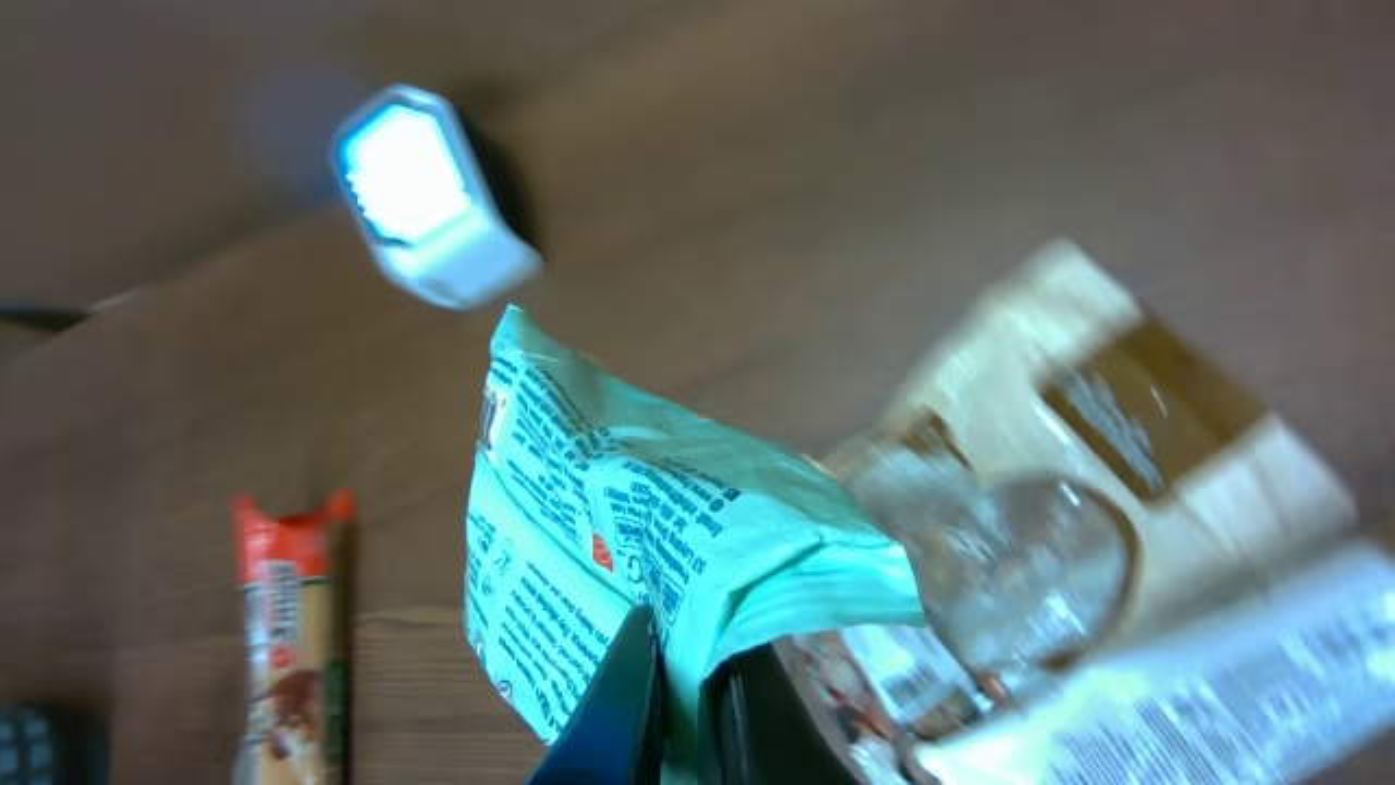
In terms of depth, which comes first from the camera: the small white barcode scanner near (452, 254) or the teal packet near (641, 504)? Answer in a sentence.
For the small white barcode scanner near (452, 254) versus the teal packet near (641, 504), closer to the camera is the teal packet.

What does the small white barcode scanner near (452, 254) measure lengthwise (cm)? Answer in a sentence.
Lengthwise, the small white barcode scanner near (452, 254) comes in at around 15.3 centimetres.

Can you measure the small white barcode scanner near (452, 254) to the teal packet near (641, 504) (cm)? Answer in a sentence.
Taking depth into account, the small white barcode scanner near (452, 254) and the teal packet near (641, 504) are 42.3 centimetres apart.

